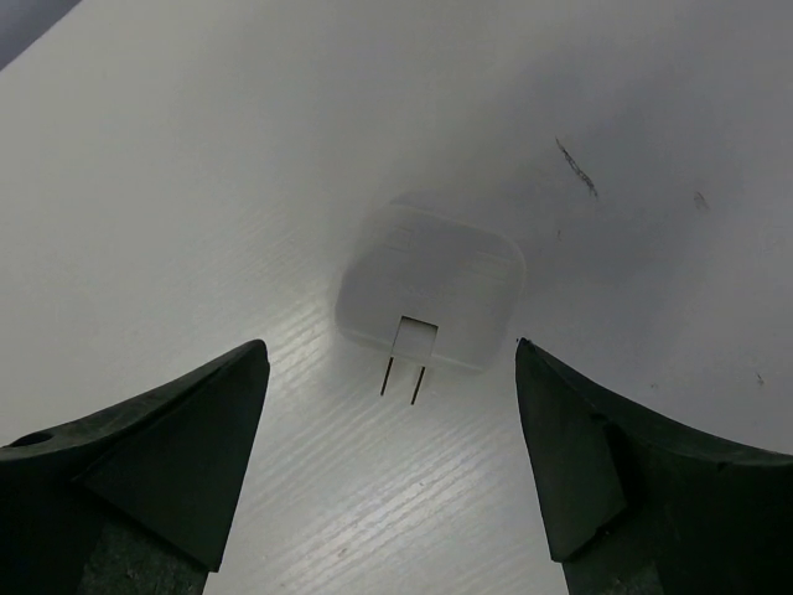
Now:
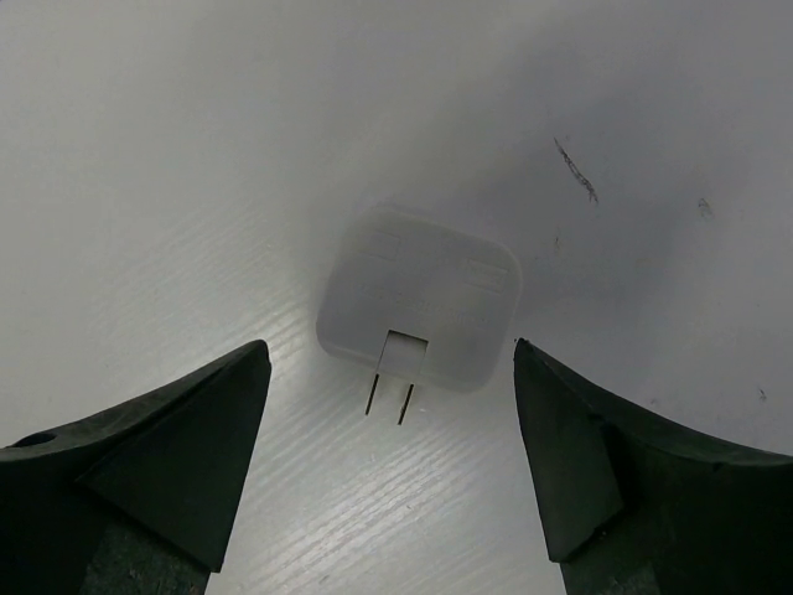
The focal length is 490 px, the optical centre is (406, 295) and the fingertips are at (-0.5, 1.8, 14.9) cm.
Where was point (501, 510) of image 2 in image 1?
[508, 488]
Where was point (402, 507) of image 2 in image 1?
[415, 484]
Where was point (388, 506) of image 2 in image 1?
[402, 483]
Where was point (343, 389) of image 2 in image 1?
[360, 372]
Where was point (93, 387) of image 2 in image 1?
[133, 370]
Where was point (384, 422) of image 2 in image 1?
[398, 402]
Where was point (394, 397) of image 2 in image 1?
[408, 378]
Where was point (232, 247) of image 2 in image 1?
[258, 242]
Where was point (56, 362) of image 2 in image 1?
[100, 347]
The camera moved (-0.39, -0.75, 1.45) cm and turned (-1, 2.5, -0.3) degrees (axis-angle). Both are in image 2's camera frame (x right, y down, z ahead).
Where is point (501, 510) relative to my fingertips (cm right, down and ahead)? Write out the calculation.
In image 1: (508, 488)
Lens distortion: small
Corrected for the turn = (508, 488) rotated by (1, -2.5, 0.3) degrees = (484, 477)
Shift in y = 477 - 510 = -33 px
Pixels from centre = 477 - 295 = 182 px
Depth = (focal length · move down - pixels from centre · move ahead) / shift = (490 · (-0.75) - 182 · 1.45) / (-33) = (-367.5 - 263.9) / (-33) = -631.4 / (-33) = 19.1 cm
Right of the camera = (x - centre x) · depth / focal length = (501 - 406) · 19.1 / 490 = 3.7 cm
Down from the camera = (y - centre y) · depth / focal length = (510 - 295) · 19.1 / 490 = 8.4 cm
From the fingertips = (right, down, depth) - fingertips = (3.7, 8.4, 19.1) - (-0.5, 1.8, 14.9) = (4.2, 6.6, 4.2) cm
Would the fingertips close on that exact spot? no
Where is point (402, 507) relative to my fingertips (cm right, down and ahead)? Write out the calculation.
In image 1: (415, 484)
Lens distortion: small
Corrected for the turn = (415, 484) rotated by (1, -2.5, 0.3) degrees = (393, 474)
Shift in y = 474 - 507 = -33 px
Pixels from centre = 474 - 295 = 179 px
Depth = (focal length · move down - pixels from centre · move ahead) / shift = (490 · (-0.75) - 179 · 1.45) / (-33) = (-367.5 - 259.55) / (-33) = -627.05 / (-33) = 19.0 cm
Right of the camera = (x - centre x) · depth / focal length = (402 - 406) · 19.0 / 490 = -0.2 cm
Down from the camera = (y - centre y) · depth / focal length = (507 - 295) · 19.0 / 490 = 8.2 cm
From the fingertips = (right, down, depth) - fingertips = (-0.2, 8.2, 19.0) - (-0.5, 1.8, 14.9) = (0.3, 6.4, 4.1) cm
Would the fingertips close on that exact spot? no
